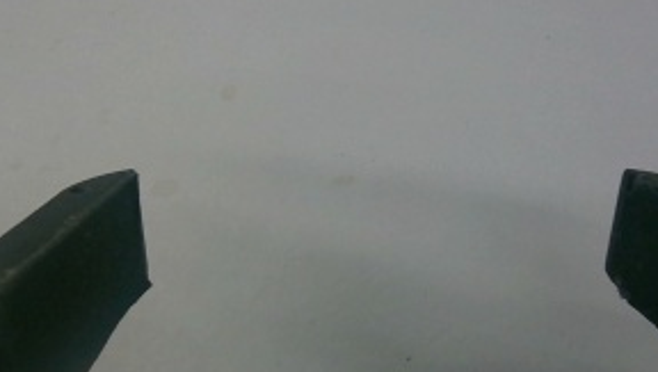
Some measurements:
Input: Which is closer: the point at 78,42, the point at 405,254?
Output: point at 405,254
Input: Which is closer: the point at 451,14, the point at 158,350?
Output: point at 158,350
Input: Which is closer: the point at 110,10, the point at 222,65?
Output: point at 222,65
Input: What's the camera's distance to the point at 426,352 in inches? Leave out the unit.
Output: 5.1
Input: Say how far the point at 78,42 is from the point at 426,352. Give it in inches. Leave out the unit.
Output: 7.4
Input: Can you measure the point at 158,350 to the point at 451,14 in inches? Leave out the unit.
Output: 6.0
